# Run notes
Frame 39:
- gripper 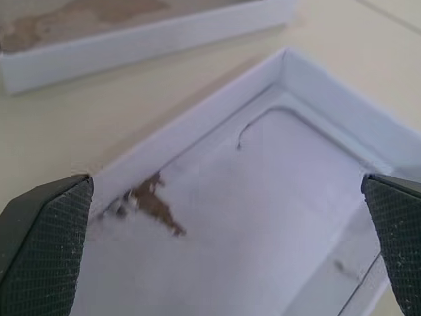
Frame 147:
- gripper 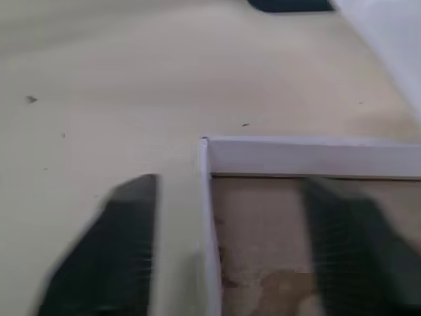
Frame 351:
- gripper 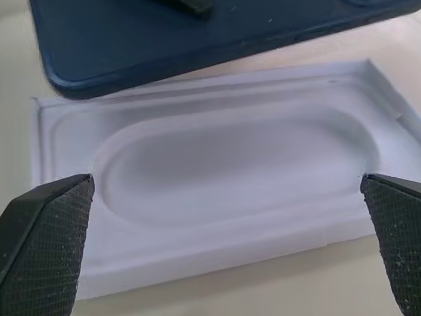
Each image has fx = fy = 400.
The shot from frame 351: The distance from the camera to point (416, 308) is 7.8 centimeters.
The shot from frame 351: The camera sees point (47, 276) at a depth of 6.9 centimeters.
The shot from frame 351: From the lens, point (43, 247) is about 6.9 centimeters away.
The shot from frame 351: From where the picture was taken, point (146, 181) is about 18.0 centimeters away.
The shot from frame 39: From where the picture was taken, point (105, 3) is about 25.4 centimeters away.
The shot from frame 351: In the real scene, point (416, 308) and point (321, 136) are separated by 13.5 centimeters, point to point.
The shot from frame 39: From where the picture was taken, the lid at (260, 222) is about 18.0 centimeters away.
